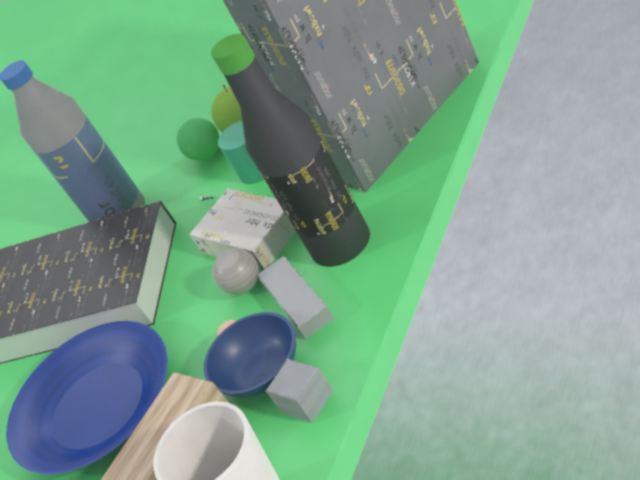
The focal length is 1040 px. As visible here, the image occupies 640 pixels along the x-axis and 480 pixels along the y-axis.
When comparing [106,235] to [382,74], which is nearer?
[382,74]

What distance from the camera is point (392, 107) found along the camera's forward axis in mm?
991

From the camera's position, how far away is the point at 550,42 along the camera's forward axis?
6.897 ft

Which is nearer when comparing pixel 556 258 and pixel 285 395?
pixel 285 395

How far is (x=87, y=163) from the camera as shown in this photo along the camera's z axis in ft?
3.498

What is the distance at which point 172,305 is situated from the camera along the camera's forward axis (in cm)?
99.6

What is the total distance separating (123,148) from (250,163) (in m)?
0.243

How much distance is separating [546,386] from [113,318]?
0.770 metres

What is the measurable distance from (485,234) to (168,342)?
3.101 feet

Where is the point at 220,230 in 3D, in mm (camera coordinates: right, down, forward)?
(-96, -9, 999)

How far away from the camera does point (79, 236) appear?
1.081 m

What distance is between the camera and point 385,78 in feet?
3.196

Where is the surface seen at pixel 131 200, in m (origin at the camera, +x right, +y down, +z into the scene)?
(-0.203, -0.043, 1.116)

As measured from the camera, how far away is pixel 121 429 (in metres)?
0.898

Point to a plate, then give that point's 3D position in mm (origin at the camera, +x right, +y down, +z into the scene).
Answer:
(86, 397), at (-214, 144, 948)

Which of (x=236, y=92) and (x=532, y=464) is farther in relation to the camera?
(x=532, y=464)

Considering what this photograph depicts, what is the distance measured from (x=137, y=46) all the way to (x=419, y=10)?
551 mm

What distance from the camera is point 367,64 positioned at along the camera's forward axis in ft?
3.127
